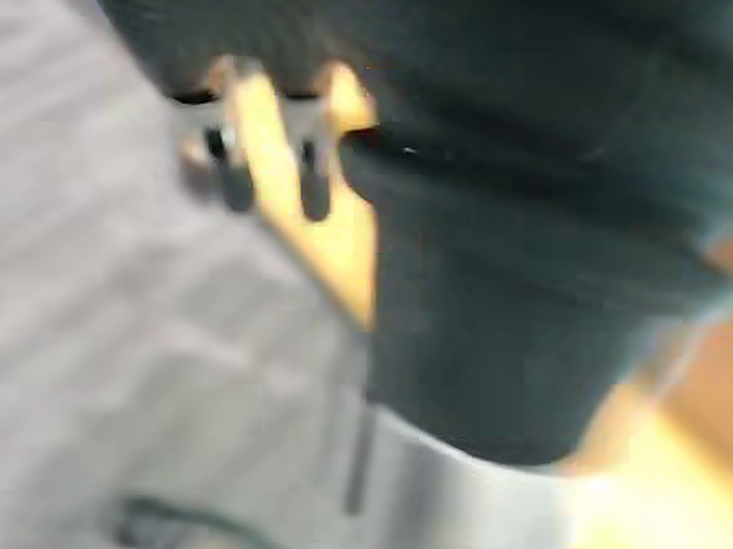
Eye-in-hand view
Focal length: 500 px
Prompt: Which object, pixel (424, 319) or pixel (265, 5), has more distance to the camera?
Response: Pixel (424, 319).

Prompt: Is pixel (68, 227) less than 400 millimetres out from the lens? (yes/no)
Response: No.

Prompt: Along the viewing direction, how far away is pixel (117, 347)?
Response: Around 590 millimetres.

